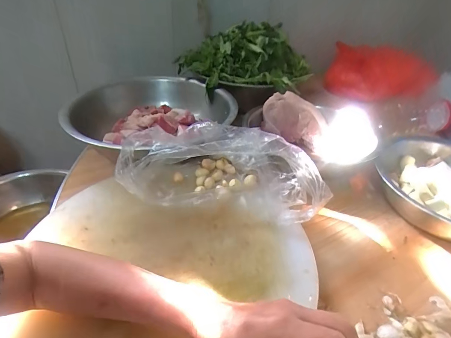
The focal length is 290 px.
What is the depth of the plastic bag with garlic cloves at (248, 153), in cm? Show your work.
Endpoints: (116, 160), (331, 193)
Actual span: about 36.5 cm
Span in pixels = sqrt((331 - 116)^2 + (193 - 160)^2) = 218 px
Distance from the camera = focal length * actual span / span in pixels = 290 * 36.5 / 218 = 48.6 cm
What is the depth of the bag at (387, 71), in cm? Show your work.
Endpoints: (328, 68), (437, 80)
Actual span: about 35.1 cm
Span in pixels = sqrt((437 - 328)^2 + (80 - 68)^2) = 110 px
Distance from the camera = focal length * actual span / span in pixels = 290 * 35.1 / 110 = 92.5 cm
